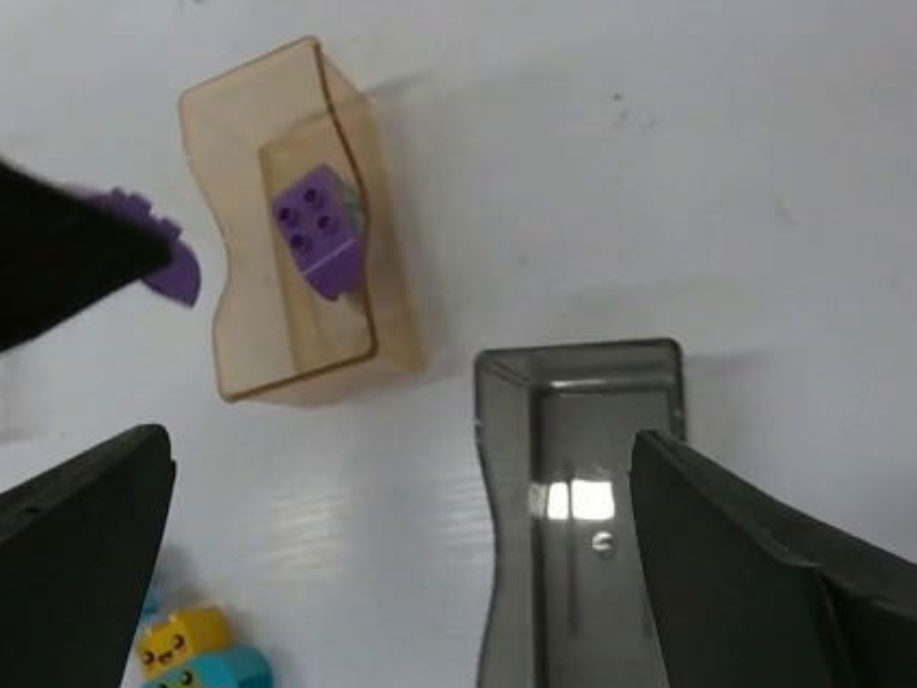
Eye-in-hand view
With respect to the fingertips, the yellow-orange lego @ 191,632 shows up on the left side of the frame.
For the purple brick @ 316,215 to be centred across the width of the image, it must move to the right.
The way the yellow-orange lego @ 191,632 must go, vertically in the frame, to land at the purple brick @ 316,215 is up.
